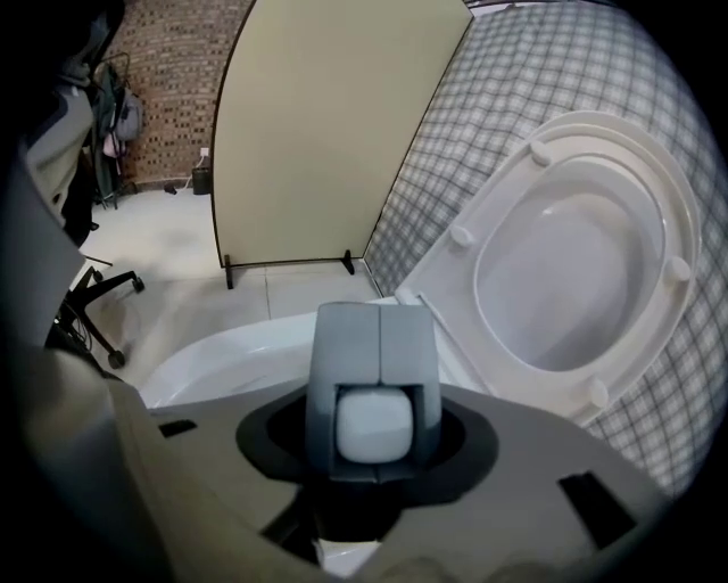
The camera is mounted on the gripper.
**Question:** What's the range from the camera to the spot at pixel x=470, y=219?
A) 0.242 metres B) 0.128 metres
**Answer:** A

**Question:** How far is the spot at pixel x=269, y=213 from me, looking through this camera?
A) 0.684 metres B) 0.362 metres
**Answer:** A

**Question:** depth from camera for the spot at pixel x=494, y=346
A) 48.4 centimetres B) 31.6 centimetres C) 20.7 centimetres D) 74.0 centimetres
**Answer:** C

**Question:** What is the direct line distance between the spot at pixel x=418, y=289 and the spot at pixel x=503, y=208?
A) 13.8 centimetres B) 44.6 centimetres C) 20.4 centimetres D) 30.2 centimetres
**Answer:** C

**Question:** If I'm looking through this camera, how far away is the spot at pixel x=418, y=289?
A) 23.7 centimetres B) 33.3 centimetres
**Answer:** B

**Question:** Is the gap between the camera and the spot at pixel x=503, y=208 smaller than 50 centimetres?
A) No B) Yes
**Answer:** B

